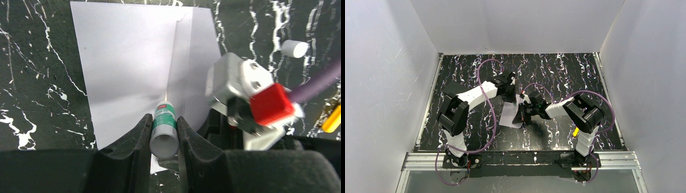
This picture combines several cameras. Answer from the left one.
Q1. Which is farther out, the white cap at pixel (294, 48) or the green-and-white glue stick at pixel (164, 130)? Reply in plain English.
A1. The white cap sits farther back.

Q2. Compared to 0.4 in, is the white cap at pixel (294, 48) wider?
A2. Yes.

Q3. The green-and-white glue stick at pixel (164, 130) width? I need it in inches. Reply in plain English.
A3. Looks like 0.6 in.

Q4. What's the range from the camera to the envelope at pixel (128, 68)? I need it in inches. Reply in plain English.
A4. That's 7.1 in.

